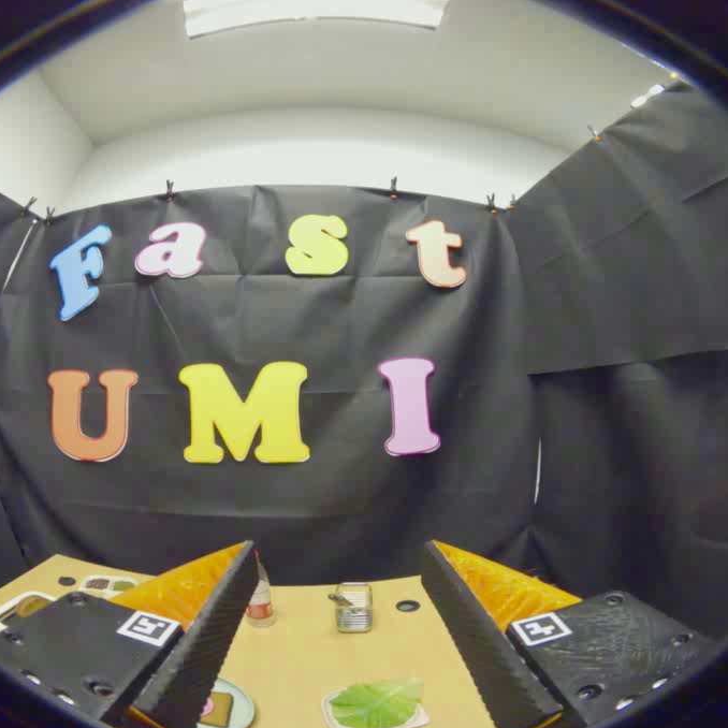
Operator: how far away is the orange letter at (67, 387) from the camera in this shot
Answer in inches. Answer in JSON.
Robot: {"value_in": 31.1}
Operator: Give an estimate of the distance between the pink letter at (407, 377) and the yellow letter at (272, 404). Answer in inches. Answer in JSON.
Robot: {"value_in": 15.2}
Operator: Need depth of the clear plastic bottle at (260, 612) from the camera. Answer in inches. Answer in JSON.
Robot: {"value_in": 21.4}
